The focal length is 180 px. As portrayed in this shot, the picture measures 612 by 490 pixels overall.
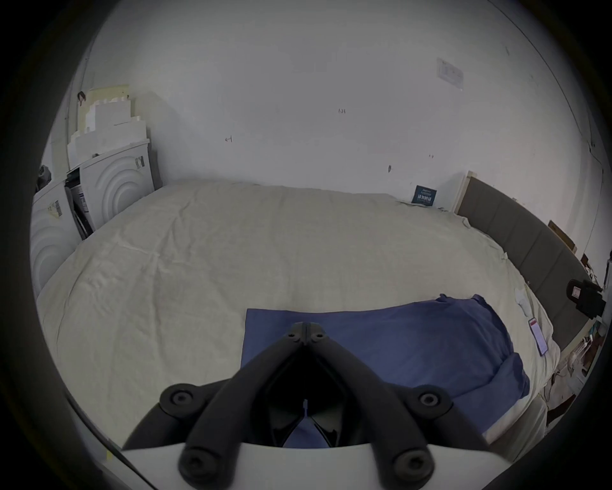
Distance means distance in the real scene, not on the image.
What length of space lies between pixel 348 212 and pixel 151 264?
28.48 inches

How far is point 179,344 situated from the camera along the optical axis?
23.8cm

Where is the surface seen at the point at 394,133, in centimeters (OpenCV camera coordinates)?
(50.2, -64.3, 83.0)

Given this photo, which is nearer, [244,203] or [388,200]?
[244,203]

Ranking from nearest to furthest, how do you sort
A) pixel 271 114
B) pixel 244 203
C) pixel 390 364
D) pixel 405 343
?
1. pixel 390 364
2. pixel 405 343
3. pixel 244 203
4. pixel 271 114

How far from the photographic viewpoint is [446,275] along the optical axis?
45.0 centimetres

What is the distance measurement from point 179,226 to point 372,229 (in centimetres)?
68.6

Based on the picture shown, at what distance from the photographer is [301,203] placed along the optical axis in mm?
771

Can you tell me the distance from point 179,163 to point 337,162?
1.066 m

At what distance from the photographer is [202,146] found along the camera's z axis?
0.912 meters

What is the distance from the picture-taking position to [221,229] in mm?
536

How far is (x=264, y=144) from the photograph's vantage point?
3.004 ft

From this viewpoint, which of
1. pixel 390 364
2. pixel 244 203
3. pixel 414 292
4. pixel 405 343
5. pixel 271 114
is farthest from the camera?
pixel 271 114

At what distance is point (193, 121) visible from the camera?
0.809m

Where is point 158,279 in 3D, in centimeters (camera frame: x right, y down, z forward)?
(-36.0, 8.3, 33.9)

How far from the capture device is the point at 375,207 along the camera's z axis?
0.828 meters

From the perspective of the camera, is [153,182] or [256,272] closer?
[256,272]

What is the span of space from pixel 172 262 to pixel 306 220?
451 mm

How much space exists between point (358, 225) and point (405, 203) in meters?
0.526

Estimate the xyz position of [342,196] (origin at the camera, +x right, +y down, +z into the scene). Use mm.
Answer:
(186, -256, 905)

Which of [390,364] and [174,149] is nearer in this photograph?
[390,364]

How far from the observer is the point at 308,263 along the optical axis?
44.8 cm

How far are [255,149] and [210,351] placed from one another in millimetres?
1018
